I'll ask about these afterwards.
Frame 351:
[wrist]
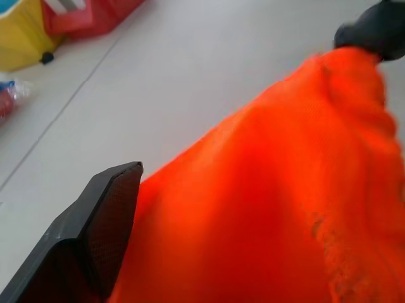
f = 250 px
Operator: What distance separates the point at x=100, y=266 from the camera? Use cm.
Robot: 6.4 centimetres
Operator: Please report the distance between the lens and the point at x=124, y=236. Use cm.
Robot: 7.8 centimetres
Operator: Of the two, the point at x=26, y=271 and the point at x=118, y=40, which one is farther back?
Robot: the point at x=118, y=40
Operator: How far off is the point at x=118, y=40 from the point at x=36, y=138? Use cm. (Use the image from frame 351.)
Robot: 18.6 centimetres
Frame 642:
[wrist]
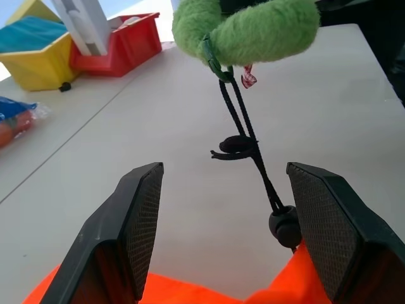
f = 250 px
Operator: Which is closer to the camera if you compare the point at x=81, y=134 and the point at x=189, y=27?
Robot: the point at x=189, y=27
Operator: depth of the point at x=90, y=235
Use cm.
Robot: 6.0 centimetres
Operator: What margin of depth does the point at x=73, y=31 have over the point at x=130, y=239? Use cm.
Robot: 38.5 centimetres
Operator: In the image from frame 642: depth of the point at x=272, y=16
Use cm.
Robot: 8.9 centimetres
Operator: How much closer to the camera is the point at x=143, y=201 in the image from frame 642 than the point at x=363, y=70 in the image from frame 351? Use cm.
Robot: 4.9 centimetres
